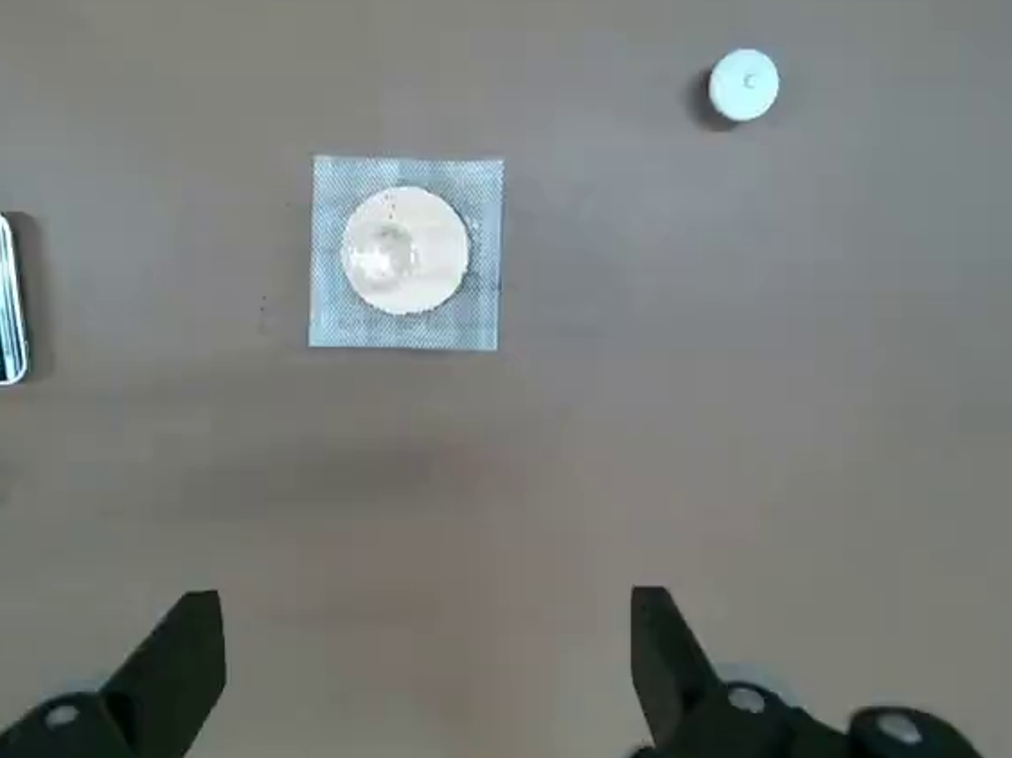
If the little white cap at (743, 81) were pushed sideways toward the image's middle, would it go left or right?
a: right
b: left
b
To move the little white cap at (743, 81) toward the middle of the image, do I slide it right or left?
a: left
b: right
a
